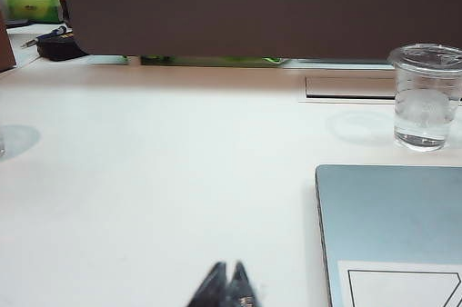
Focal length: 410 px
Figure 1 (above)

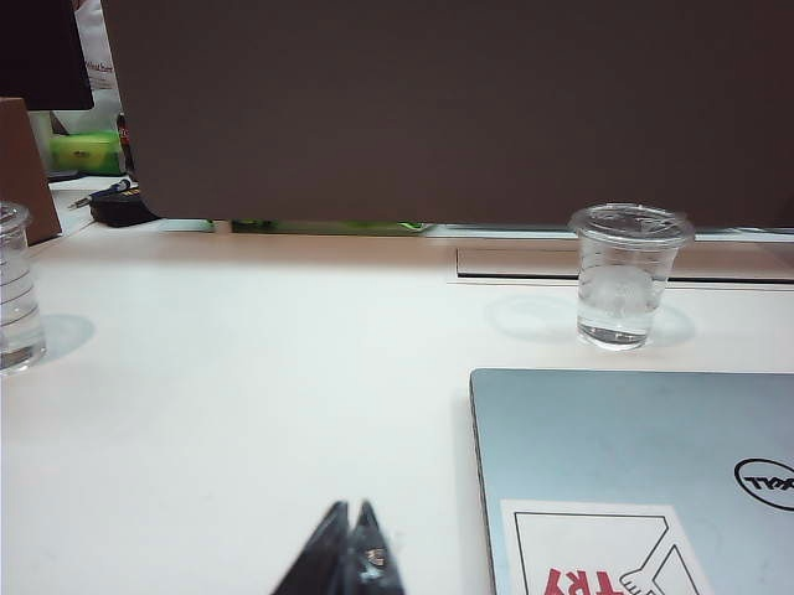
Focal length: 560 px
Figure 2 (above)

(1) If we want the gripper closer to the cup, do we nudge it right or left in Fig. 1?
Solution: right
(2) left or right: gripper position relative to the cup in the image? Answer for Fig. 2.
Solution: left
